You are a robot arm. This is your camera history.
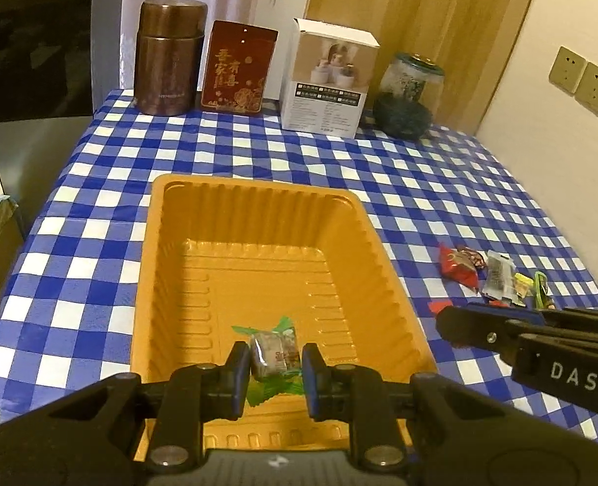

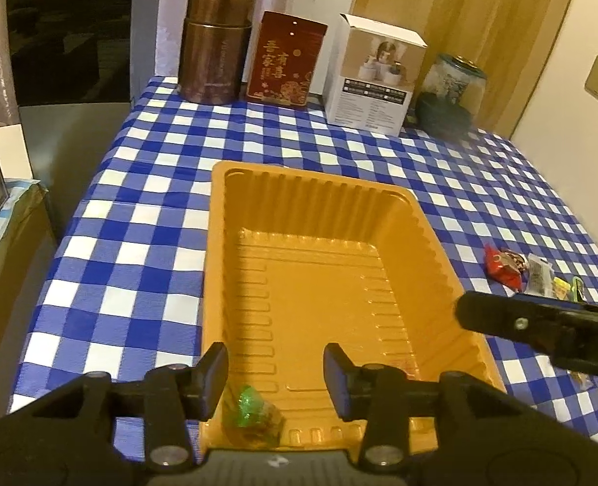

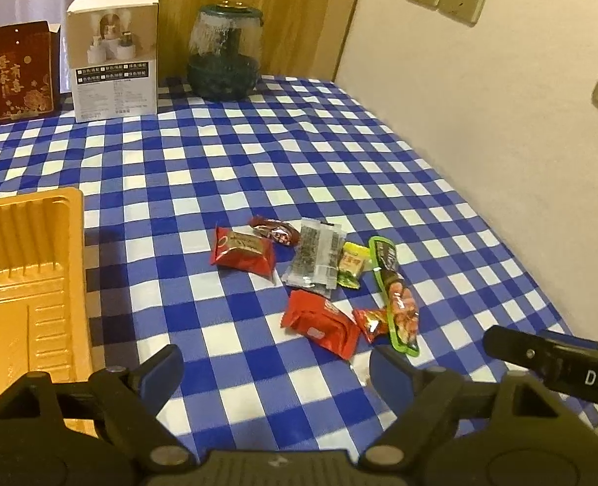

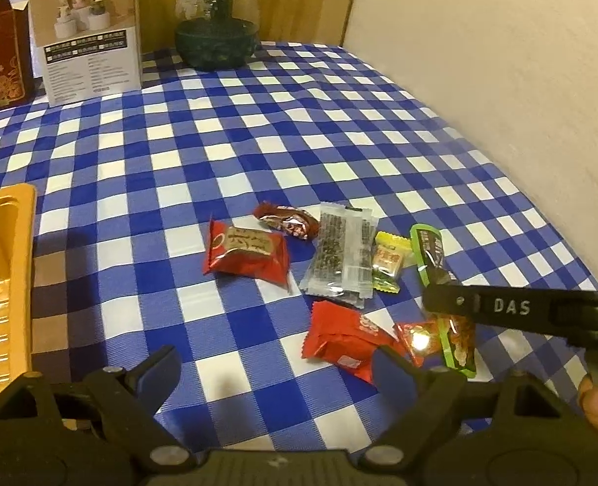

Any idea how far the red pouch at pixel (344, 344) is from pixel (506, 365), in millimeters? 143 millimeters
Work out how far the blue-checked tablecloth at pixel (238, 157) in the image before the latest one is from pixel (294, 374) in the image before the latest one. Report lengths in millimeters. 305 millimeters
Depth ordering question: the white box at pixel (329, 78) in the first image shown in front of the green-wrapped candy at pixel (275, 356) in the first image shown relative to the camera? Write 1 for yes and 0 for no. 0
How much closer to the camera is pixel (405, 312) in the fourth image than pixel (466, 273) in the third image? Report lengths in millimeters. 150 millimeters
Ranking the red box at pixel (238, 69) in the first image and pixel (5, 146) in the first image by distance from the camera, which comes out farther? Pixel (5, 146) in the first image
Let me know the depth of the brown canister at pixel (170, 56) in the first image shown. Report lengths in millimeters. 506 millimeters
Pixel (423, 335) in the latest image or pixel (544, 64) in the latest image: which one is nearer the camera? Pixel (423, 335) in the latest image
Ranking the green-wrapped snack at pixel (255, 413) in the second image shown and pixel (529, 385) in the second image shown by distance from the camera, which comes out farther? Pixel (529, 385) in the second image shown
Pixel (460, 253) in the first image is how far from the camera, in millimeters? 423 millimeters
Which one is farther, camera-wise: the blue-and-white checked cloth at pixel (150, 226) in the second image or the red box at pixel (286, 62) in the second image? The red box
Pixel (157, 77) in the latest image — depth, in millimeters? 455 millimeters
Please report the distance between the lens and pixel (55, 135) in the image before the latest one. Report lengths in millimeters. 433 millimeters
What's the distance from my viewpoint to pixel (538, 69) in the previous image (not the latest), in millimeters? 370 millimeters
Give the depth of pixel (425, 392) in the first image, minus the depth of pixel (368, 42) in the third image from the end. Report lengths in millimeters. -429 millimeters
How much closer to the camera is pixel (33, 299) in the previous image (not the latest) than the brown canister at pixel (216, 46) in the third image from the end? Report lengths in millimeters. 252 millimeters
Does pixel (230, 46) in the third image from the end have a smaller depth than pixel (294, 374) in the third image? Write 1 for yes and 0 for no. 0
